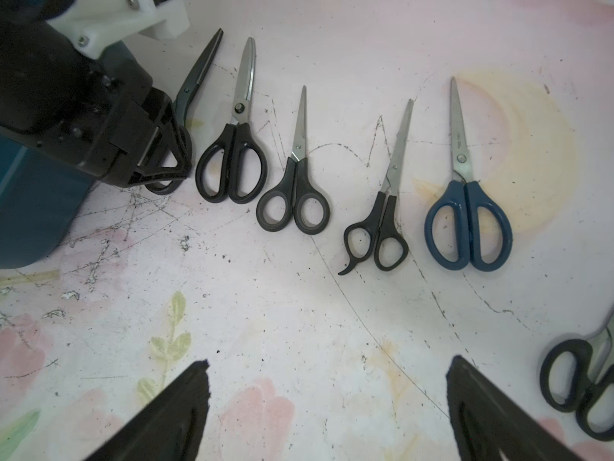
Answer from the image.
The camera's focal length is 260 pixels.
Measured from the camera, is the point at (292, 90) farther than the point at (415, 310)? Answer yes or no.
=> Yes
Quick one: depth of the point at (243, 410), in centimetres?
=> The point at (243, 410) sits about 20.7 centimeters away.
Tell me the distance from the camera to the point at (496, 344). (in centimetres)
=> Somewhere near 19.1 centimeters.
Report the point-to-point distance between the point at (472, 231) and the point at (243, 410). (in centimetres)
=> It's about 22.5 centimeters.
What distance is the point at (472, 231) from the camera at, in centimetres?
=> It's 19.8 centimeters away.
